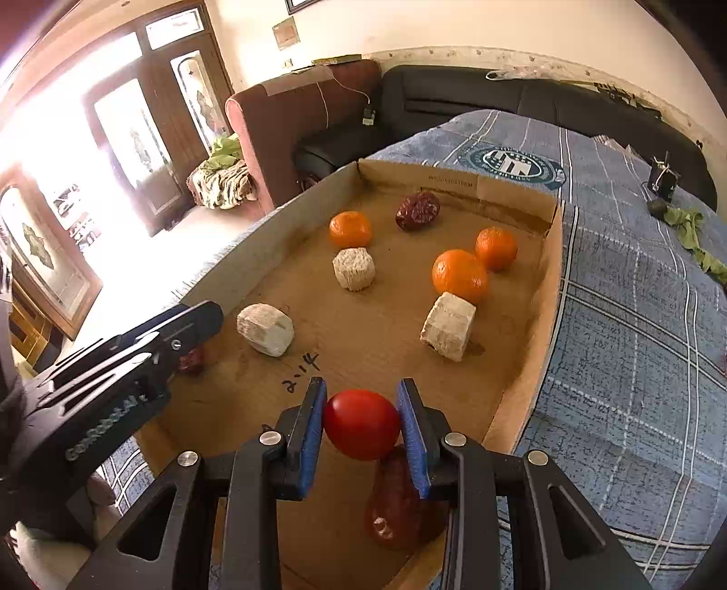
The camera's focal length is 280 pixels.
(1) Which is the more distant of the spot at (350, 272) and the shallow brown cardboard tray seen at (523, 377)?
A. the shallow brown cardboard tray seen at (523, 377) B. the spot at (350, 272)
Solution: B
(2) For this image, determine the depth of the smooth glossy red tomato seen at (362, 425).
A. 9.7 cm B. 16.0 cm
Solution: A
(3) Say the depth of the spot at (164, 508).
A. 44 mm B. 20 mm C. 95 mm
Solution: A
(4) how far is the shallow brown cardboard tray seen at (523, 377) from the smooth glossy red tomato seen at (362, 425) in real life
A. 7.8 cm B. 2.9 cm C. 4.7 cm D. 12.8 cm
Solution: A
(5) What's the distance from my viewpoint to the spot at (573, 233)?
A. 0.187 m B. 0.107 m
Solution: A
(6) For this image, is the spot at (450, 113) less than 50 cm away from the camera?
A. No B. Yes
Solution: A
